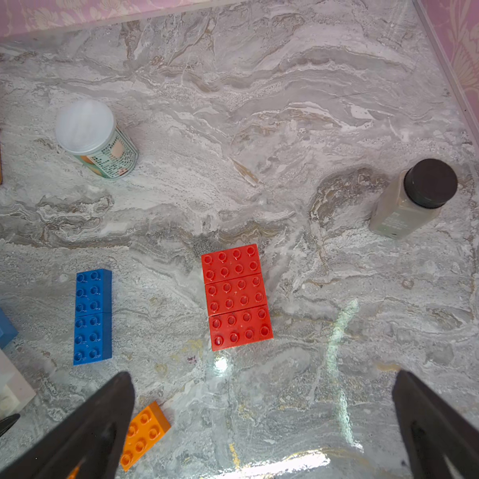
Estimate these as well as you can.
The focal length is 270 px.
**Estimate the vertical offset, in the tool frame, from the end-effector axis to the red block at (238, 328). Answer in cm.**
It's 11.8 cm down.

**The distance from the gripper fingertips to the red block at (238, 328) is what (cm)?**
I'd put it at 19.0 cm.

